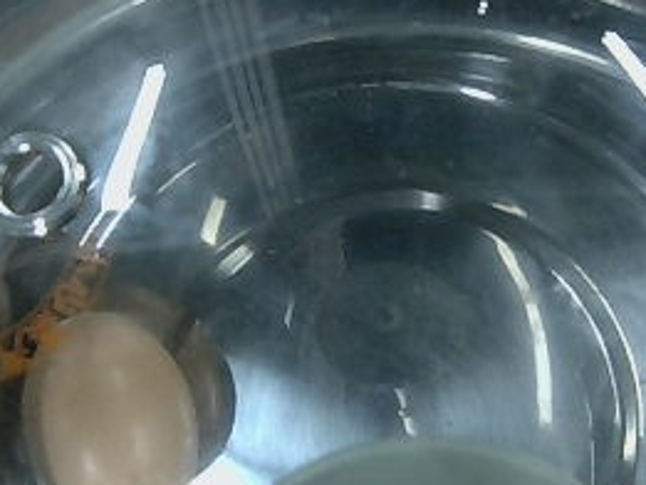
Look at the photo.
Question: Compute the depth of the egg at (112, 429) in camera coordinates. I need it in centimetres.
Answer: Somewhere near 28.1 centimetres.

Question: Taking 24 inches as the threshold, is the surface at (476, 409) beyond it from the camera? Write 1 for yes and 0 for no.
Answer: 0

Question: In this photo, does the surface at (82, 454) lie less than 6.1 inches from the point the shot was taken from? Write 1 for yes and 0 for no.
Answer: 0

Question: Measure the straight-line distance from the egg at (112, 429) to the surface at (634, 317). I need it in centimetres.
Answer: 13.3 centimetres

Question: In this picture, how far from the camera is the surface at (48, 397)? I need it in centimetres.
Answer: The surface at (48, 397) sits about 27.3 centimetres away.

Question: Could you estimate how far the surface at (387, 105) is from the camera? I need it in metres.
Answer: Estimated at 0.258 metres.

